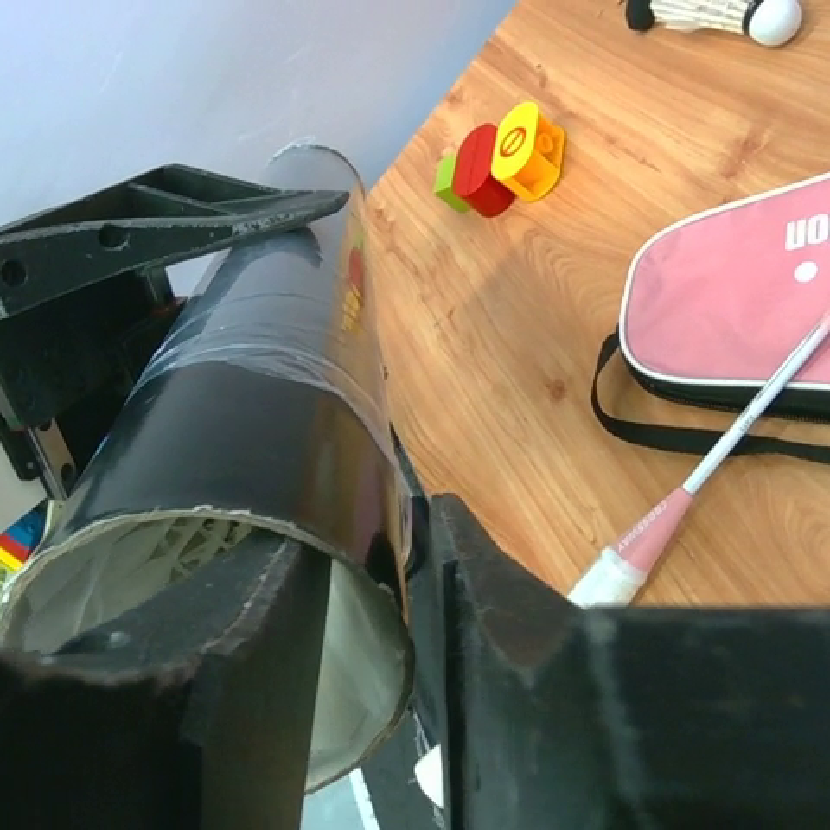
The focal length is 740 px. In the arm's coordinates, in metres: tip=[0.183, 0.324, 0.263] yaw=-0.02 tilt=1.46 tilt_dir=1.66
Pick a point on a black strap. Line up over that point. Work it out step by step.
Black strap: at (676, 440)
Where the gripper would land: (814, 680)
Offset right in the picture ≈ -0.033 m
Offset up in the picture ≈ 0.122 m
Picture right, in the arm's axes = (cos(yaw), sin(yaw)) = (cos(-0.02), sin(-0.02)) = (1.000, -0.020)
Picture up, in the arm's axes = (-sin(yaw), cos(yaw)) = (0.020, 1.000)
Move = offset right × picture right + offset up × picture up = -0.033 × (1.000, -0.020) + 0.122 × (0.020, 1.000) = (-0.031, 0.123) m
Target = tip + move = (0.183, 0.324) + (-0.031, 0.123) = (0.152, 0.447) m
Distance to move = √((-0.031)² + 0.123²) = 0.127 m
Lined up before the move (within 0.02 m)? 0.127 ≥ 0.02, so no
